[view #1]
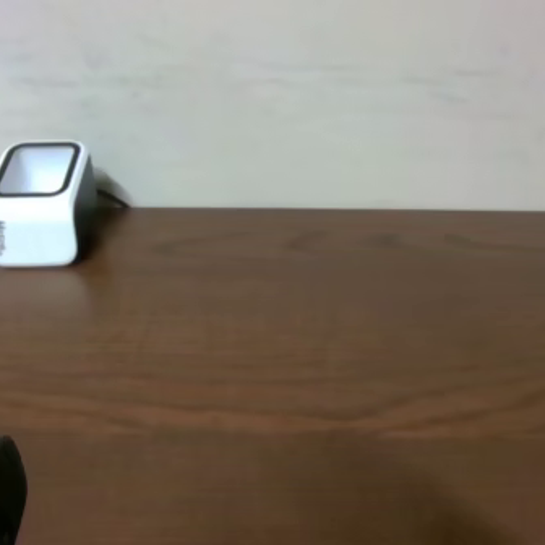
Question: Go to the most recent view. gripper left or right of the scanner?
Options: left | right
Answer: right

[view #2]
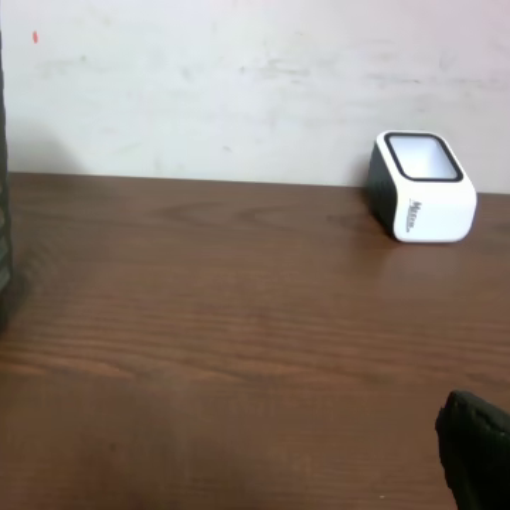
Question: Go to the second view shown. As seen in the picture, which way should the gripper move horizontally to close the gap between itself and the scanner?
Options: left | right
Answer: right

